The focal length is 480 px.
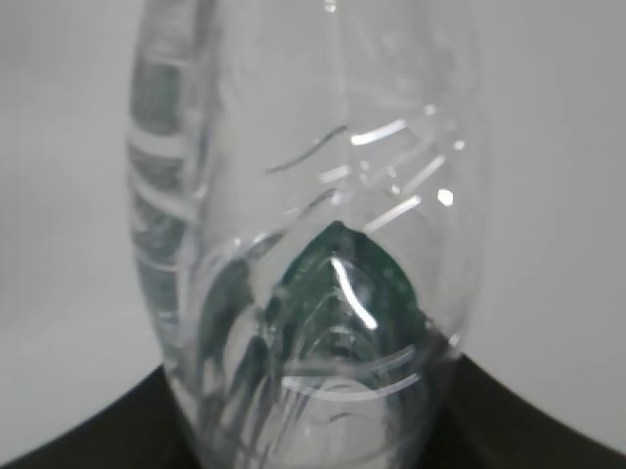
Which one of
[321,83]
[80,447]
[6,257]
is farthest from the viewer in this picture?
[321,83]

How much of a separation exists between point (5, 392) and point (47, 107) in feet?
0.52

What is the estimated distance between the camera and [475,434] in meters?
0.07

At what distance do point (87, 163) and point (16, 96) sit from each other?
0.06m

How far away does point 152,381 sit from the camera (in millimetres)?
82

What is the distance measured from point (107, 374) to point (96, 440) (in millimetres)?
311

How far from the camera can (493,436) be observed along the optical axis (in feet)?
0.21

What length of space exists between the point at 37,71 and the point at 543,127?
0.34 meters

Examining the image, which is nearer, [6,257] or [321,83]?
[6,257]

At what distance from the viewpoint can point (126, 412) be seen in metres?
0.07

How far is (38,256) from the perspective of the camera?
0.888 feet

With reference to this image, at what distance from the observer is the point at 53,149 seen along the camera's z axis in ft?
0.88

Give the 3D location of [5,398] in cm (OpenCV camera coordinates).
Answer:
(-17.1, 10.0, 26.6)

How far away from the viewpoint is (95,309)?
1.049 feet

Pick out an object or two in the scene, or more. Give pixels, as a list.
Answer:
- green label (344,283)

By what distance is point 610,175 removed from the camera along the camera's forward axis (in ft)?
1.24

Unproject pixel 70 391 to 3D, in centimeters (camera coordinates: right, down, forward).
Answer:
(-15.7, 11.3, 31.2)
